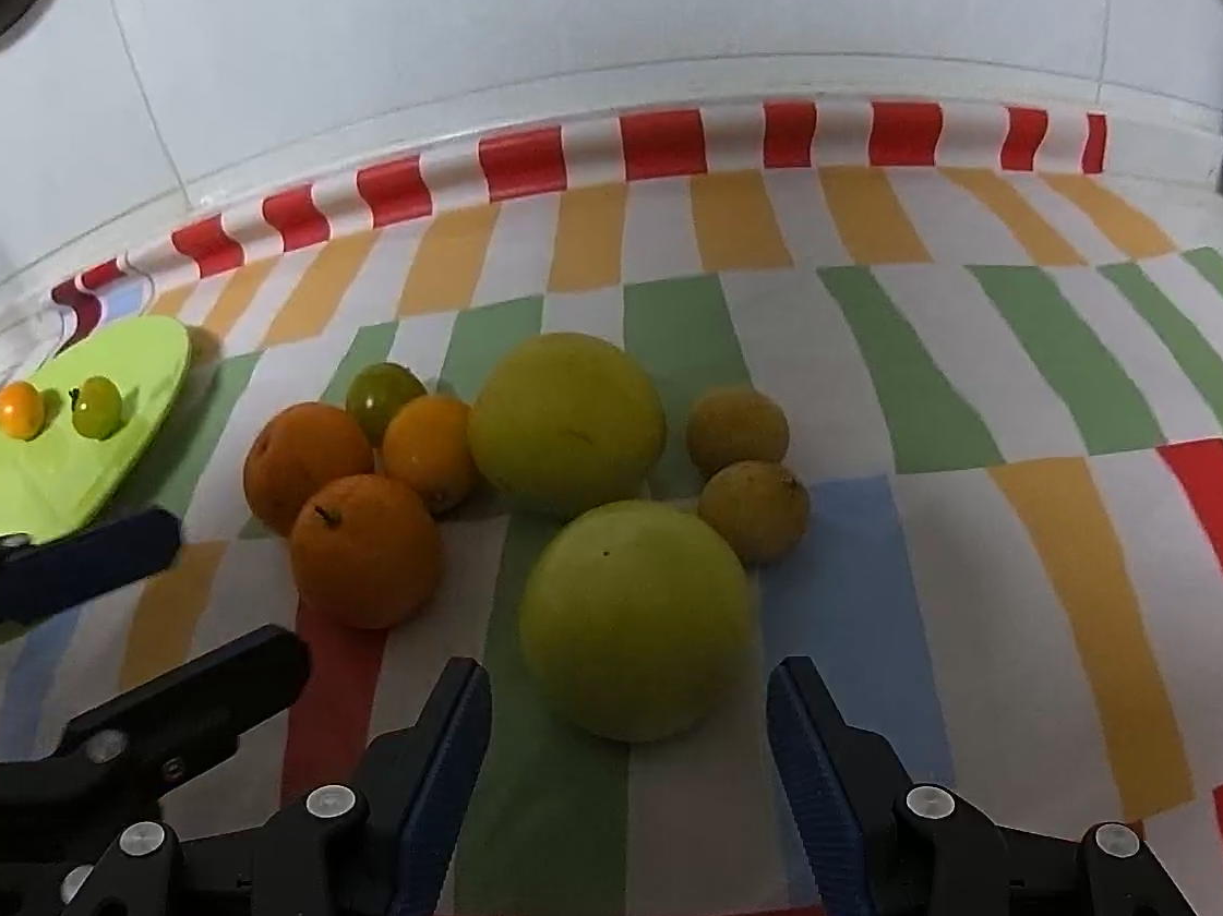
<question>Along the image's horizontal, which way should someone push the round green fruit at (639, 600) to move it toward the orange at (367, 546), left or right?</question>
<answer>Left</answer>
<question>Which edge should a side-to-side scan start from, left or right, if the orange at (367, 546) is meant to come ahead of the round green fruit at (639, 600)?</question>
<answer>Left</answer>
